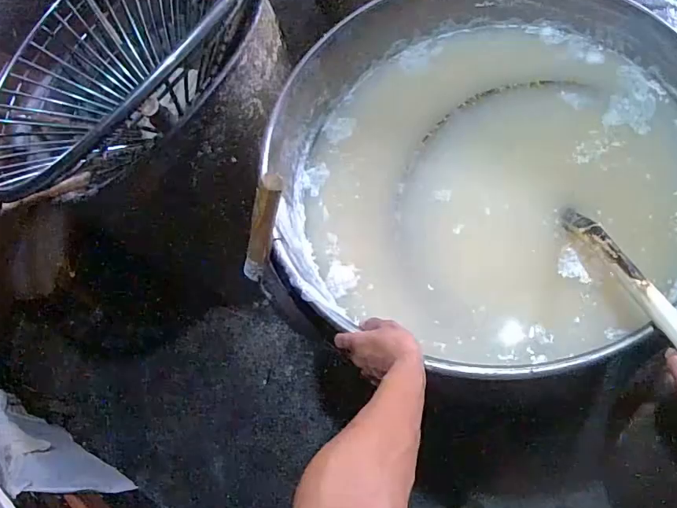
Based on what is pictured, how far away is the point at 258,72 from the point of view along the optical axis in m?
1.01

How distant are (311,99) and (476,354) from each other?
1.827 feet

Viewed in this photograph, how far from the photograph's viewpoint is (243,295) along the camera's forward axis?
1484mm

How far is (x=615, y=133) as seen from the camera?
2.474 ft

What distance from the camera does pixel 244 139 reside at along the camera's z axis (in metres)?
1.06

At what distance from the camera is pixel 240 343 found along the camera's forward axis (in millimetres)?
1489

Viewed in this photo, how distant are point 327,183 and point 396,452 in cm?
62.4

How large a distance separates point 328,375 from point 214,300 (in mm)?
423

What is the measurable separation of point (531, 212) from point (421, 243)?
0.19m

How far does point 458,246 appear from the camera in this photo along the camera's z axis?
0.79 metres

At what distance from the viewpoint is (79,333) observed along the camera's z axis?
1286 millimetres

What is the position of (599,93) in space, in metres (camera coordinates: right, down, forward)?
(0.479, -0.318, 0.795)

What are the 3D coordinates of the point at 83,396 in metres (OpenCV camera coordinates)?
(-0.837, 0.415, 1.327)

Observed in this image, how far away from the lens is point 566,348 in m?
0.65

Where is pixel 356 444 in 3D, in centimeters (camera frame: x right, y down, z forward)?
(0.8, 15.2, 37.1)

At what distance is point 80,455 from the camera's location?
48.57 inches
